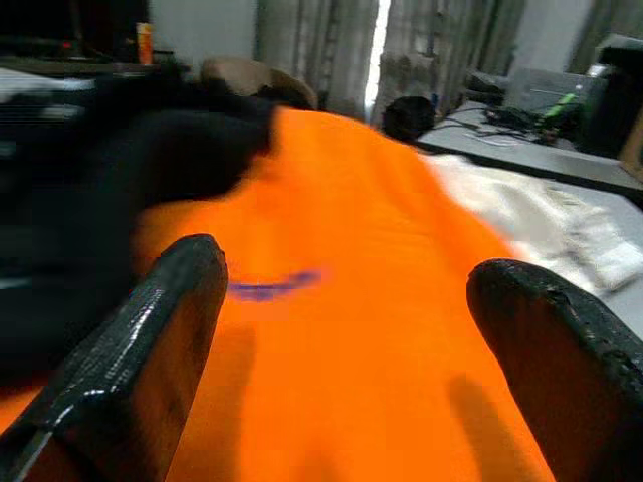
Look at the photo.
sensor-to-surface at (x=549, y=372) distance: 7.4 cm
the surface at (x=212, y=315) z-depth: 8.9 cm
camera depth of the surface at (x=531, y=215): 27.5 cm
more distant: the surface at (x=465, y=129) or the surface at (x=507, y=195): The surface at (x=465, y=129)
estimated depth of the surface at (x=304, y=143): 26.1 cm
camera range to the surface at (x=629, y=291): 28.8 cm
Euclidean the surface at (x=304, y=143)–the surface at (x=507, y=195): 14.5 cm
